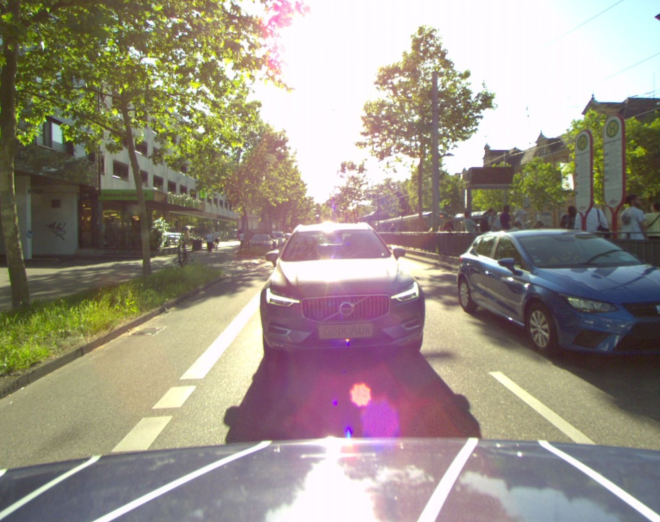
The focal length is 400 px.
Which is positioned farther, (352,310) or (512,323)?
(512,323)

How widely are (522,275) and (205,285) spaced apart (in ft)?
29.7

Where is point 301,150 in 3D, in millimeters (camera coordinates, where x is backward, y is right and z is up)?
(-29801, -2119, 8341)

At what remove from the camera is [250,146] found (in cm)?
2783

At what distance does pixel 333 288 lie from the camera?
4.50 m

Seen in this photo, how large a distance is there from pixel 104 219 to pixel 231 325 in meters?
22.0

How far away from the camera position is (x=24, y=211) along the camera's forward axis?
20.2 m

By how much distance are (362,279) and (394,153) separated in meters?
20.1

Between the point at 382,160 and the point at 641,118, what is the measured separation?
4623cm

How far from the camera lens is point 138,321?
753 centimetres

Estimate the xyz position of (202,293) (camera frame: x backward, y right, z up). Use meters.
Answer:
(-11.12, -3.46, -0.87)

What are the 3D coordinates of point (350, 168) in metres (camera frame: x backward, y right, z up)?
(-55.22, 2.95, 12.91)

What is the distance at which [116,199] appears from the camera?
24.8m

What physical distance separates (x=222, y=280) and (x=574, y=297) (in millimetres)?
11288

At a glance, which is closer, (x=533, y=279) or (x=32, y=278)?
(x=533, y=279)

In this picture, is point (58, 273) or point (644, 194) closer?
point (58, 273)

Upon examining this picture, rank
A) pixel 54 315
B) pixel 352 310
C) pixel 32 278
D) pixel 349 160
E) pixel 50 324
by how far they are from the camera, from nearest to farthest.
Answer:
pixel 352 310 < pixel 50 324 < pixel 54 315 < pixel 32 278 < pixel 349 160

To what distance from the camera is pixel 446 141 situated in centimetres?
2107

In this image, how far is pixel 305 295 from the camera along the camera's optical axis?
4255 millimetres

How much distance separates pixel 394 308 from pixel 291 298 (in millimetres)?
1123

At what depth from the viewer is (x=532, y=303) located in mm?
4795

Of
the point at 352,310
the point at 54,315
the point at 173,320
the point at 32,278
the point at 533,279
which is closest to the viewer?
the point at 352,310

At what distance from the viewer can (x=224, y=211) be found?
6949cm
